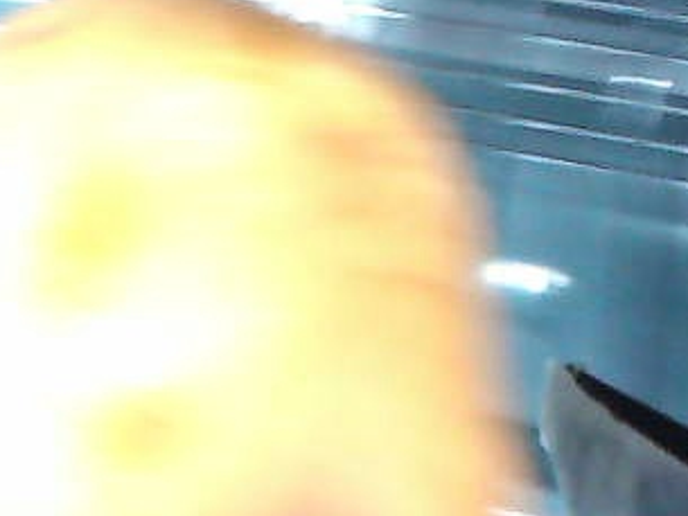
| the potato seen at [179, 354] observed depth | 8.4 cm. |
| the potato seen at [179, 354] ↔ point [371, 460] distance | 1.8 cm. |
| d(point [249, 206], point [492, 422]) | 3.1 cm. |
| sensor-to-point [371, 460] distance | 8.7 cm. |
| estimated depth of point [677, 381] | 22.9 cm. |
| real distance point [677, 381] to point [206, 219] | 16.4 cm. |
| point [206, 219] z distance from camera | 9.0 cm. |
